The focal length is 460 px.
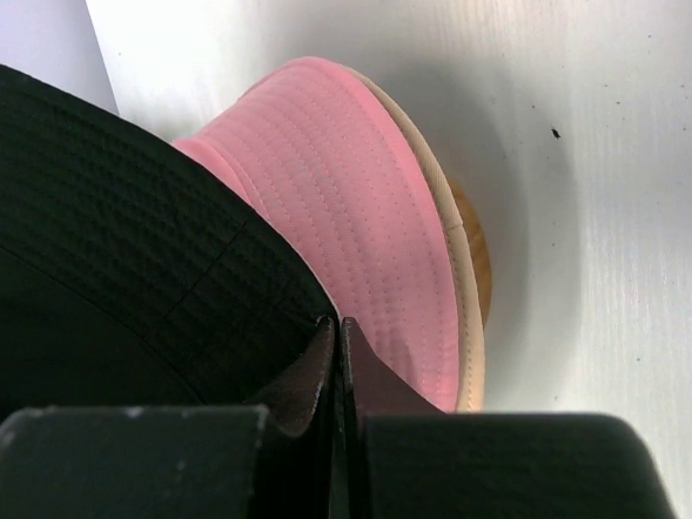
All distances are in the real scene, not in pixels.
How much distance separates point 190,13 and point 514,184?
1.183 feet

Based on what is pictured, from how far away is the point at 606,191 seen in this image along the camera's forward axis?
18.5 centimetres

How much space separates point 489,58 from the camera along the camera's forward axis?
8.21 inches

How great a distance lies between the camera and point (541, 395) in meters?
0.241

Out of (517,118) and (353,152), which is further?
(517,118)

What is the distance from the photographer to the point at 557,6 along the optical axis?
0.590 feet

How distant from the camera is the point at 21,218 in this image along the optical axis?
0.131 m

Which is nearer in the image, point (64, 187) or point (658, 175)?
point (64, 187)

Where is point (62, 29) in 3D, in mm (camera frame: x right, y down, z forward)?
(-449, -364, 730)

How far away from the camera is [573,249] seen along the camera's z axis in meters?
0.204

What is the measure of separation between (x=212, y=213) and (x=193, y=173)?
1.3 cm

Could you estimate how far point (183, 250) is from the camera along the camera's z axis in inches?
5.48

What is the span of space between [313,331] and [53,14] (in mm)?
837

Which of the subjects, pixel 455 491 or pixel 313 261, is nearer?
pixel 455 491

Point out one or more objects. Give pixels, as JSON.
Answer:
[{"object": "wooden stand", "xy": [477, 249]}]

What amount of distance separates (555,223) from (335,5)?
0.183m

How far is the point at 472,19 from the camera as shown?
8.23 inches

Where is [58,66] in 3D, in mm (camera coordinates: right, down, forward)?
(-457, -306, 728)
